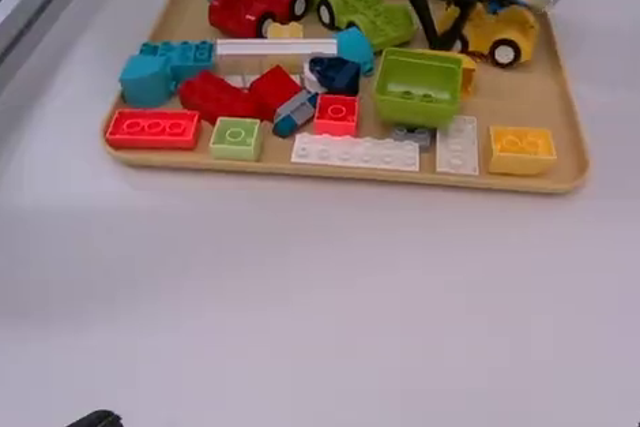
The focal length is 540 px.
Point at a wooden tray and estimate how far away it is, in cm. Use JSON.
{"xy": [529, 96], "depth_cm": 47.7}
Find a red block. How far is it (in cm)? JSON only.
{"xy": [135, 127], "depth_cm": 41.3}
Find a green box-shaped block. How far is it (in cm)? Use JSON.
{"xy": [416, 92], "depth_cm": 43.8}
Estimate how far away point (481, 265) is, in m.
0.367
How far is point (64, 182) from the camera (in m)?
0.390
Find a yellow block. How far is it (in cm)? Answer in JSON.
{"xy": [522, 150], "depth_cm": 40.3}
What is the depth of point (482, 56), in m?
0.504
